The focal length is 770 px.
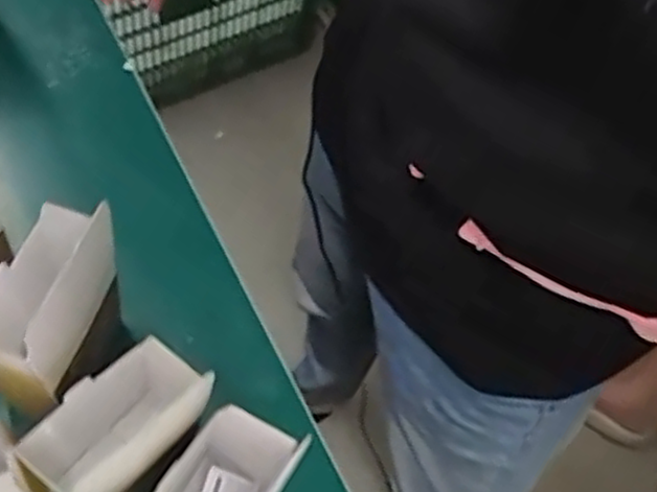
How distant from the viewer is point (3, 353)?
0.535 m

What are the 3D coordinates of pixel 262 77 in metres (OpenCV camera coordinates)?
(-0.157, -0.380, 1.790)

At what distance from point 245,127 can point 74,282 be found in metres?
1.255

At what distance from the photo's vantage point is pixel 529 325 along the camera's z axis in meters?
0.589

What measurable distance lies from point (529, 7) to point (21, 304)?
0.397 meters

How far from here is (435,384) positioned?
701 mm

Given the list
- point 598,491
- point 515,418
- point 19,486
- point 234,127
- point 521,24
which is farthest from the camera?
point 234,127

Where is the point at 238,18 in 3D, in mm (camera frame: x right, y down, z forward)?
(-192, -467, 1625)

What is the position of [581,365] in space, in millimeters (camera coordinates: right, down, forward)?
(182, 89, 601)

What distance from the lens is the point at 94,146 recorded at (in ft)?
2.813

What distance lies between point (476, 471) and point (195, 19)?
3.601 feet

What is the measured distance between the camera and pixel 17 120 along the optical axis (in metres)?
0.826

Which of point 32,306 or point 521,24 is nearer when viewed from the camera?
point 521,24

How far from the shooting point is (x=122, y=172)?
2.854 ft

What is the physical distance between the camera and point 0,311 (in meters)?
0.541

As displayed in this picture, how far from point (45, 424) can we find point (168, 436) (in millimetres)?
90

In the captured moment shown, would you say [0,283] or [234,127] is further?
[234,127]

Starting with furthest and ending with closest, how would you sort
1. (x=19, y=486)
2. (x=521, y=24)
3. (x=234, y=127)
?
(x=234, y=127)
(x=19, y=486)
(x=521, y=24)

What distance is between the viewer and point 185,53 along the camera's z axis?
1.643m

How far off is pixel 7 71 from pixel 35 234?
354 mm

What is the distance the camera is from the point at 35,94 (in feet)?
2.767

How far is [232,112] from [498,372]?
1.229 m

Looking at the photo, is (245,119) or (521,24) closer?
(521,24)
